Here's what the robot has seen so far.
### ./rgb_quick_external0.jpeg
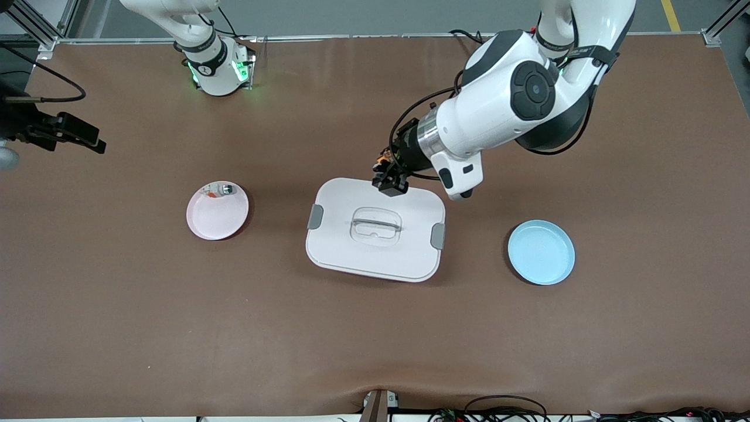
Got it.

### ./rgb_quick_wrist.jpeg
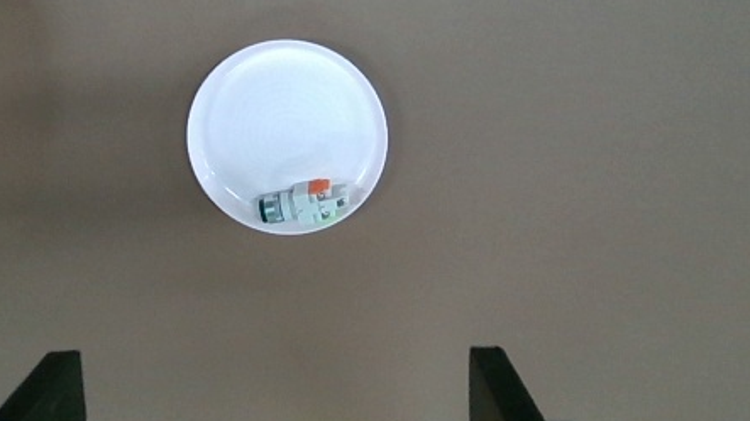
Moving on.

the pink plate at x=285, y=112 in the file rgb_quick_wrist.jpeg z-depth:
60 cm.
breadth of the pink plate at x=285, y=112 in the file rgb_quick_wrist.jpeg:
18 cm.
